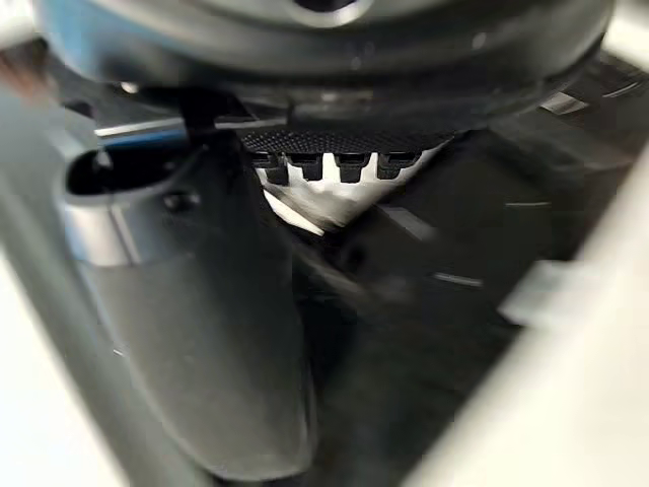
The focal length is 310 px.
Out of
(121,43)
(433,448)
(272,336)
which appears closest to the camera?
(121,43)

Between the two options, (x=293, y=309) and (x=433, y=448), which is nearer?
(x=293, y=309)

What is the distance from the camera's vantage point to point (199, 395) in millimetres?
65

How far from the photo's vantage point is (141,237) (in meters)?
0.048

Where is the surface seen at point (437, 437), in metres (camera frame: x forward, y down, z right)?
(0.146, 0.089, 0.050)

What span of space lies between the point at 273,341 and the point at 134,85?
53mm

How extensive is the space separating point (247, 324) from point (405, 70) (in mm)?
53

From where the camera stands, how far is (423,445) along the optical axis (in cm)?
14.5

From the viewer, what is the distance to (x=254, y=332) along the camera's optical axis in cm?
6.2

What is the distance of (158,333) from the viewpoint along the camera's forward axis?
56 mm

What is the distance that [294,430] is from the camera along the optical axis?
0.079 m

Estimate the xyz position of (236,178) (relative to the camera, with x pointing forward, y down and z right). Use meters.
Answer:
(0.057, -0.013, -0.017)

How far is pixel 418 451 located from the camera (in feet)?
0.472

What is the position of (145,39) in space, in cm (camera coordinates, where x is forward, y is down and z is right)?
(4.2, -2.9, -2.6)

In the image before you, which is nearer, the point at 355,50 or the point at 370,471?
the point at 355,50

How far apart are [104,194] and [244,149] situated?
26 millimetres

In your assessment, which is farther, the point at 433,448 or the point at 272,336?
the point at 433,448

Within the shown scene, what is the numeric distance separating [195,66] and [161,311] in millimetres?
40

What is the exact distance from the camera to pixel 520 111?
6.0cm

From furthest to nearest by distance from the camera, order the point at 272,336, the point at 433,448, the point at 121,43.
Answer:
the point at 433,448 → the point at 272,336 → the point at 121,43

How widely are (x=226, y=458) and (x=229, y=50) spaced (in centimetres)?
8.9

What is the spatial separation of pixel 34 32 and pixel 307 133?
0.239m

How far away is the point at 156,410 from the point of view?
0.068 metres
